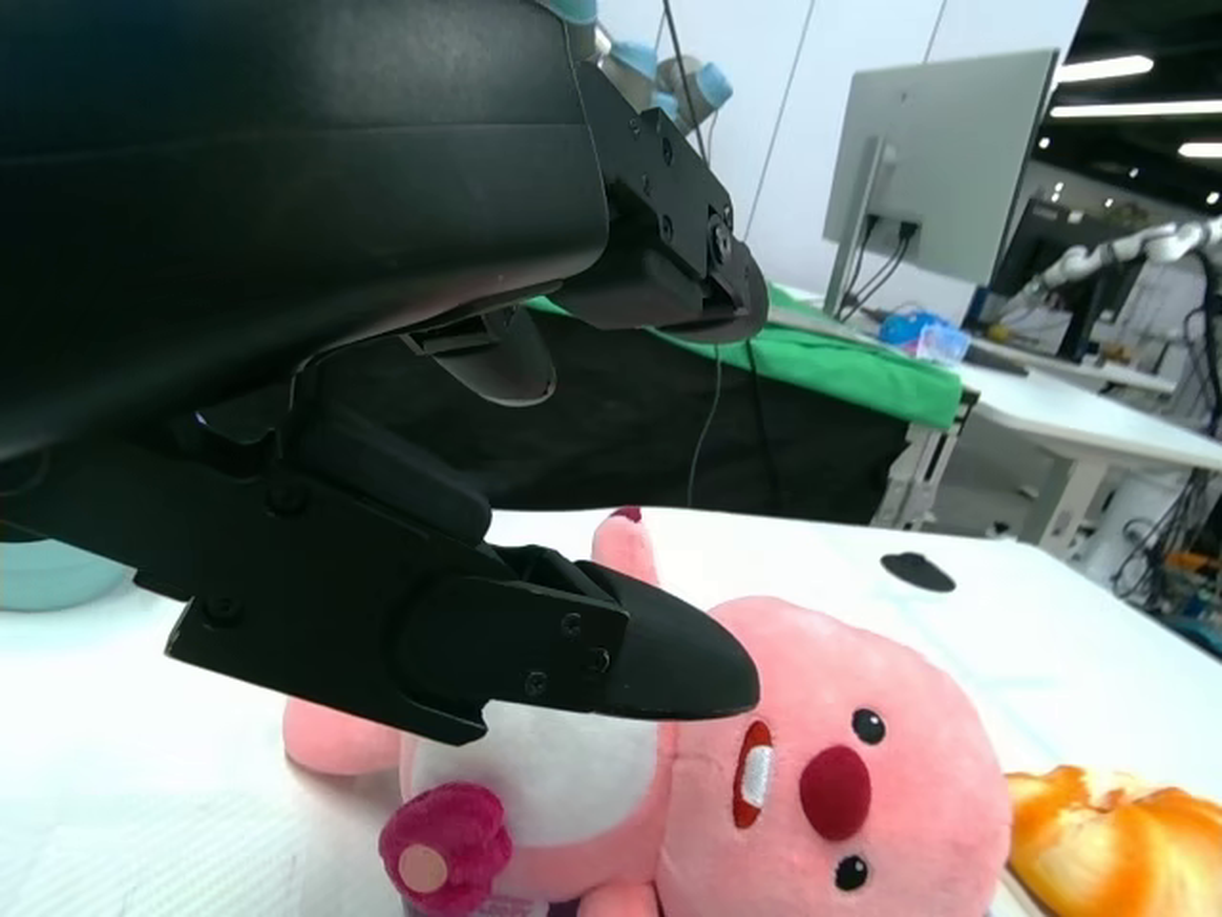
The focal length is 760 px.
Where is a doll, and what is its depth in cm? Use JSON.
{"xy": [841, 784], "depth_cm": 20.0}
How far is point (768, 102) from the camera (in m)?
2.029
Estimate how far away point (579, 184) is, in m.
0.083
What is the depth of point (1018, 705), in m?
0.438
